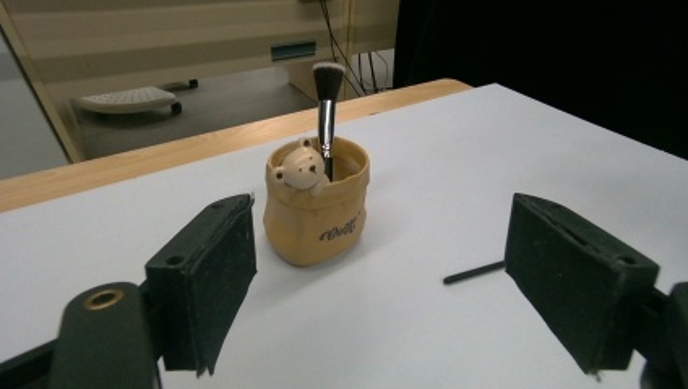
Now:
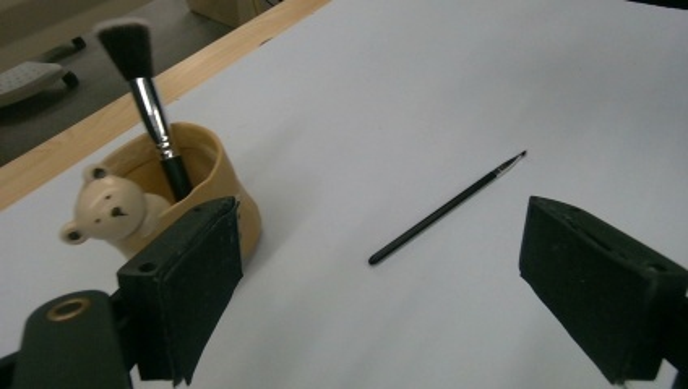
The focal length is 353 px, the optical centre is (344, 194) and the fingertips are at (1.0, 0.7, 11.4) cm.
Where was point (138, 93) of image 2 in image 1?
[324, 109]
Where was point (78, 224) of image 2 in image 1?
[286, 168]
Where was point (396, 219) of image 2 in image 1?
[471, 257]
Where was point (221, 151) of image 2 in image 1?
[367, 164]
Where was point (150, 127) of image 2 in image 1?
[322, 133]
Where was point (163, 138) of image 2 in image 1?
[326, 143]
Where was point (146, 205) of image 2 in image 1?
[322, 174]
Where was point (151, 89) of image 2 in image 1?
[332, 110]
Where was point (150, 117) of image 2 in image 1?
[325, 126]
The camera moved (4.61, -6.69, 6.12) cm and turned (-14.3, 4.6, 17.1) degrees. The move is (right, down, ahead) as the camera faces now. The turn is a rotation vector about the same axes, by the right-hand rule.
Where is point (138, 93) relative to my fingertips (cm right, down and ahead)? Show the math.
Same point in image 1: (324, 109)
Lens distortion: small
With the camera's turn undone = (324, 109) rotated by (14.3, -4.6, -17.1) degrees = (251, 23)
Shift in x = 251 - 138 = 113 px
Pixels from centre = 251 - 344 = -93 px
Depth = (focal length * move right - pixels from centre * move ahead) / shift = (353 * 4.61 - (-93) * 6.12) / 113 = (1627.33 - (-569.16)) / 113 = 2196.49 / 113 = 19.4 cm
Right of the camera ≈ -11.4 cm
Down from the camera ≈ -5.7 cm
Offset = (right, down, depth) - fingertips = (-11.4, -5.7, 19.4) - (1.0, 0.7, 11.4) = (-12.4, -6.4, 8.0) cm
Is that point where the fingertips would close? no
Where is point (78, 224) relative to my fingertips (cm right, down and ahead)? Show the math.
Same point in image 1: (286, 168)
Lens distortion: small
With the camera's turn undone = (286, 168) rotated by (14.3, -4.6, -17.1) degrees = (234, 100)
Shift in x = 234 - 78 = 156 px
Pixels from centre = 234 - 344 = -110 px
Depth = (focal length * move right - pixels from centre * move ahead) / shift = (353 * 4.61 - (-110) * 6.12) / 156 = (1627.33 - (-673.2)) / 156 = 2300.53 / 156 = 14.7 cm
Right of the camera = (x - centre x) * depth / focal length = (78 - 344) * 14.7 / 353 = -11.1 cm
Down from the camera = (y - centre y) * depth / focal length = (224 - 194) * 14.7 / 353 = 1.2 cm
Offset = (right, down, depth) - fingertips = (-11.1, 1.2, 14.7) - (1.0, 0.7, 11.4) = (-12.1, 0.5, 3.3) cm
Is that point where the fingertips would close? no
